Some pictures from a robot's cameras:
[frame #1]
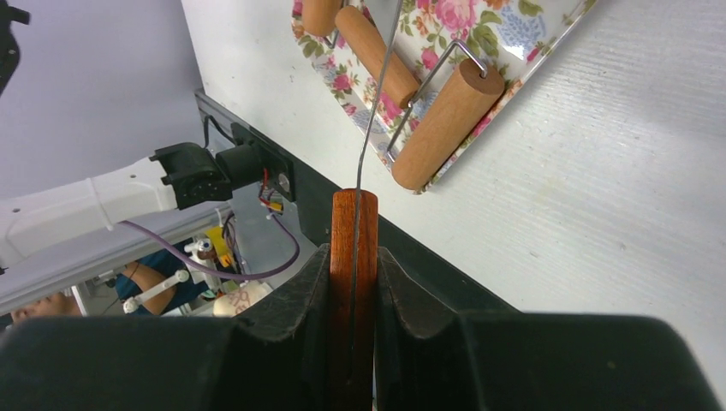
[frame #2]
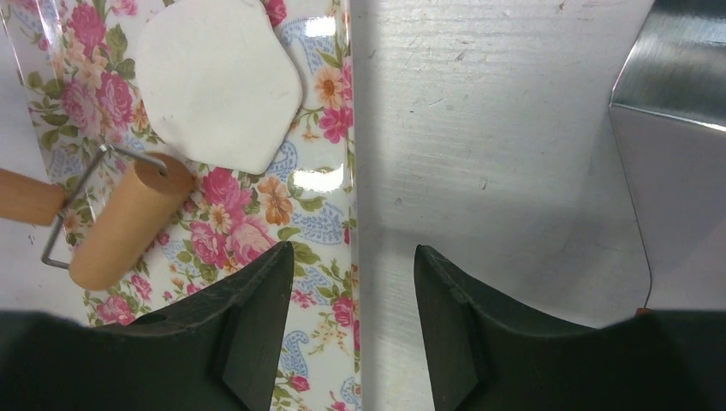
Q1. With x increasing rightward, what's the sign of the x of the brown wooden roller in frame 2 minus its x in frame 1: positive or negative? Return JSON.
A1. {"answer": "negative"}

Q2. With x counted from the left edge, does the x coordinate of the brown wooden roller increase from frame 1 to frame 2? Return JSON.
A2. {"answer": "no"}

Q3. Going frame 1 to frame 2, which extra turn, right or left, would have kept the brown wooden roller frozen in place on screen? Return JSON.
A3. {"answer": "left"}

